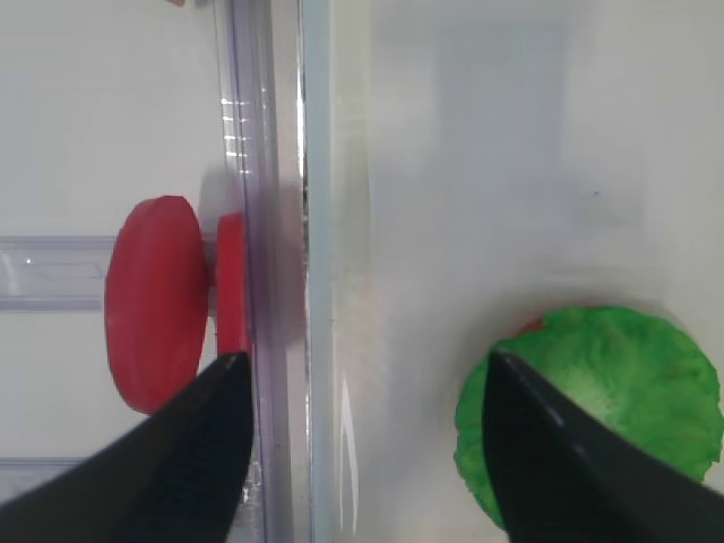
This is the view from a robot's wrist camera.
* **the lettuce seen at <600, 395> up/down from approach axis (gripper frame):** down by 3.1 in
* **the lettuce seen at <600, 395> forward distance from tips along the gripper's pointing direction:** 3.9 in
